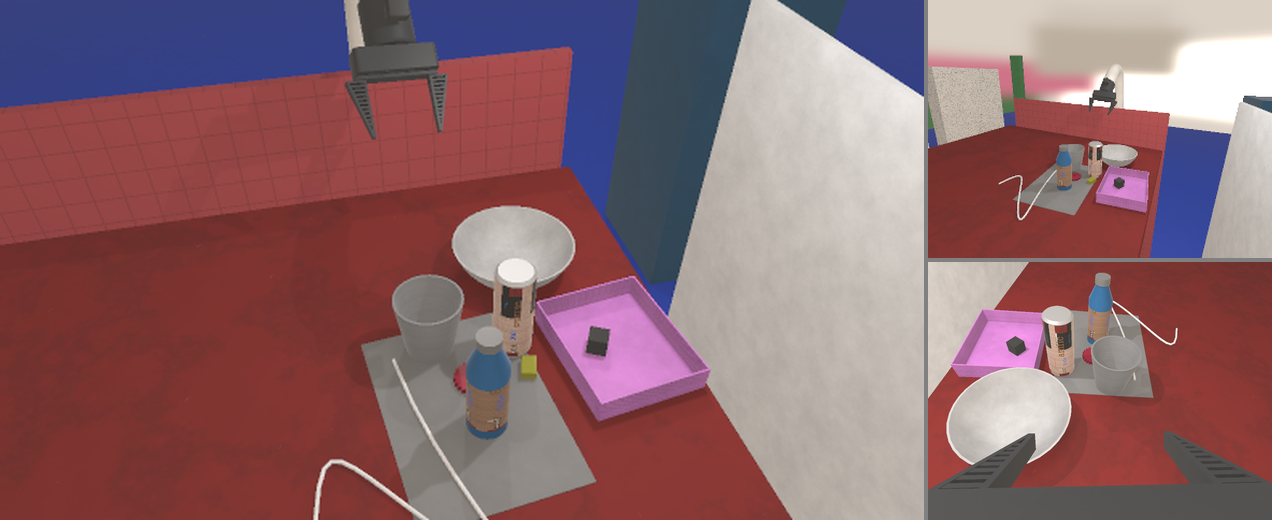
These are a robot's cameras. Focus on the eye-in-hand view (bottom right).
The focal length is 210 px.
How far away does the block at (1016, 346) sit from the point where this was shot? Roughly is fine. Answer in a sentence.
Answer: From where the picture was taken, the block at (1016, 346) is about 44 centimeters away.
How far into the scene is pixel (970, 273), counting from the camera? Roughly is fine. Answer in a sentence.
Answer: Seen from the camera, pixel (970, 273) lies at a depth of 87 centimeters.
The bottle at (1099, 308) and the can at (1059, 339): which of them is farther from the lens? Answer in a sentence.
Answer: Between the bottle at (1099, 308) and the can at (1059, 339), the object deeper in the scene is the bottle.
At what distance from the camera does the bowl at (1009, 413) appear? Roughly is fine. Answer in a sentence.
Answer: The estimated depth of the bowl at (1009, 413) from the camera is 37 centimeters.
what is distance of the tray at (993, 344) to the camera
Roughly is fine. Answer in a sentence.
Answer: The range from the camera to the tray at (993, 344) is 47 centimeters.
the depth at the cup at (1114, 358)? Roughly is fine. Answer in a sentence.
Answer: The cup at (1114, 358) is at a depth of 43 centimeters.
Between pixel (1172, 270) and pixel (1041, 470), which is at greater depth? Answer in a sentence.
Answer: As for pixel (1172, 270) and pixel (1041, 470), the farther away is pixel (1172, 270).
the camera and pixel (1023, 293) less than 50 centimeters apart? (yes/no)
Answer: No
